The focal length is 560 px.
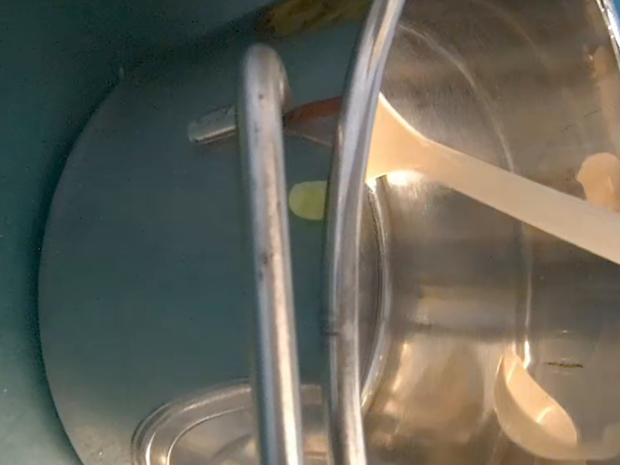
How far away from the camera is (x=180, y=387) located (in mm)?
167

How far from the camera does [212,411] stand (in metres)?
0.16

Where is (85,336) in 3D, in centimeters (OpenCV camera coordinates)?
(-8.0, 3.4, 20.3)

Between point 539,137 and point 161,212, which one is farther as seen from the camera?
point 539,137

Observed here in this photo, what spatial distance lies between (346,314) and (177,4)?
225 mm

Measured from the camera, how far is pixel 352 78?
106 millimetres

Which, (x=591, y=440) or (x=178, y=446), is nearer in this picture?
(x=178, y=446)

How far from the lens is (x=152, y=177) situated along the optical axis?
6.83 inches

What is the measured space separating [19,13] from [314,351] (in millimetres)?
198

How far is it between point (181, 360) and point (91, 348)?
5.3 centimetres

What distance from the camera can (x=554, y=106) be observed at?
27.7 centimetres

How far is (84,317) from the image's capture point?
201 millimetres

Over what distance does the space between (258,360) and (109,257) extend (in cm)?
11.3

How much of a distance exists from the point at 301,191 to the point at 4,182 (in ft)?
0.53

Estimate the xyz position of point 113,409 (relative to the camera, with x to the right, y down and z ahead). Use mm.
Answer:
(-68, 56, 197)

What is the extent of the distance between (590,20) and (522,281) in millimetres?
139

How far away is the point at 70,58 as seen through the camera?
0.24 m

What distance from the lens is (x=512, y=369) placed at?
320 mm

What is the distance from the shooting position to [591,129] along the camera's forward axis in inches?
10.80

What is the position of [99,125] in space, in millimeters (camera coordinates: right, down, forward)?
(-82, -40, 215)
